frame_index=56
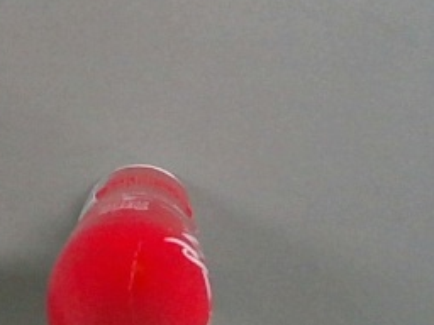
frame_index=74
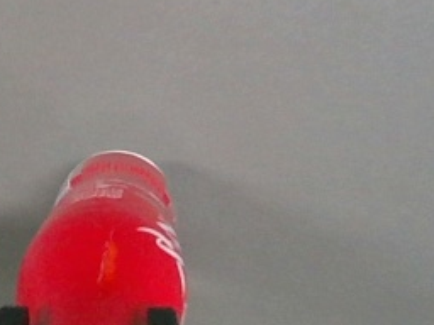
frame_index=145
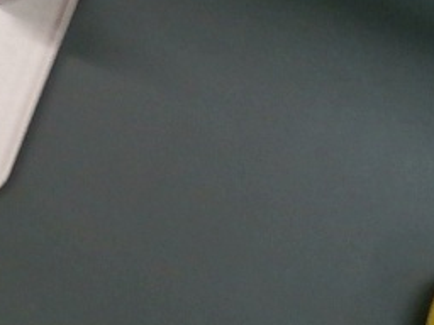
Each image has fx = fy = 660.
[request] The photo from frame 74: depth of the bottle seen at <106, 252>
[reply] 171mm
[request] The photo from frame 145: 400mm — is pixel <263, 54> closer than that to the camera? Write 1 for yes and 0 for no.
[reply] 0
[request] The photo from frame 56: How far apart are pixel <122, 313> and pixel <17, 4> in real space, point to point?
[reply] 184mm
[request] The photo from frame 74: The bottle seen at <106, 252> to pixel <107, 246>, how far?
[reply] 3mm
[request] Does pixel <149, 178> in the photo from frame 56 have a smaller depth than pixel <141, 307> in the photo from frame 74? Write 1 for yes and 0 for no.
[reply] 0
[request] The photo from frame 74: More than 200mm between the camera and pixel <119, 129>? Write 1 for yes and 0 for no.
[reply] 1
